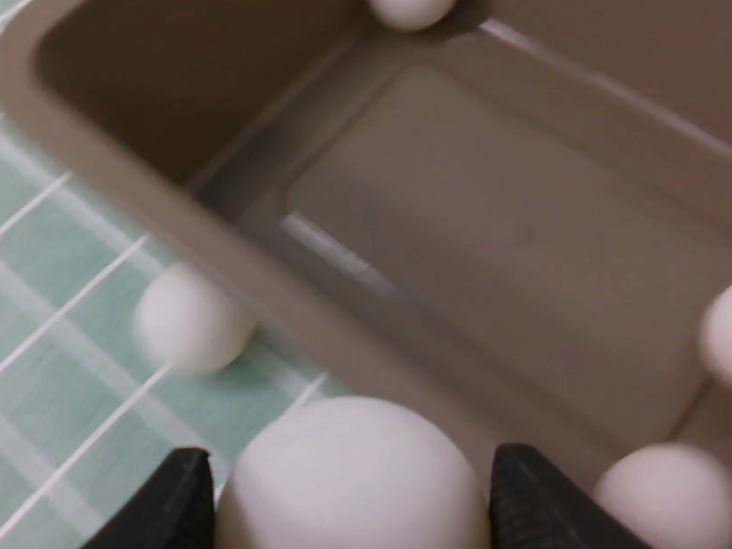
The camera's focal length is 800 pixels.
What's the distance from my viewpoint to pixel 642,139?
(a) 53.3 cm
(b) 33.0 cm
(b) 33.0 cm
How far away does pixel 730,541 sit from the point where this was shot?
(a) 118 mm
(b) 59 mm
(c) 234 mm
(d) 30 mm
(c) 234 mm
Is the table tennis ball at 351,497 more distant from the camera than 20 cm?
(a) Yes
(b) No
(b) No
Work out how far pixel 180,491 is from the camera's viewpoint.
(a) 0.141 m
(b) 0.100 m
(b) 0.100 m
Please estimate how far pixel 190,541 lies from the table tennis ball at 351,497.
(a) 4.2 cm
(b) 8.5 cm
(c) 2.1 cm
(c) 2.1 cm
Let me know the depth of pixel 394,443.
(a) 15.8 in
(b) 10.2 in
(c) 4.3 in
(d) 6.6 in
(c) 4.3 in
